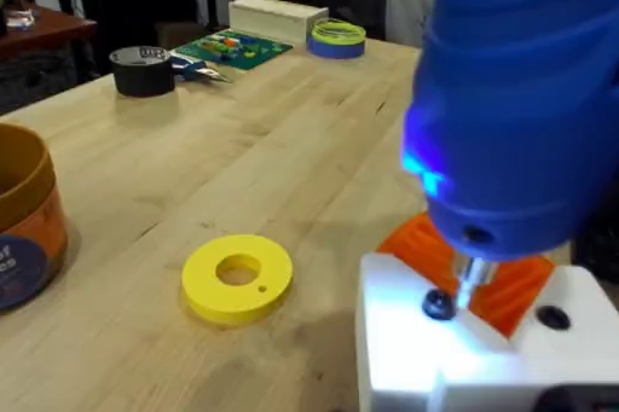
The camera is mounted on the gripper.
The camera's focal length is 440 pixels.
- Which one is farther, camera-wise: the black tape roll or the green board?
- the green board
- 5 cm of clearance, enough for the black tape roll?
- nope
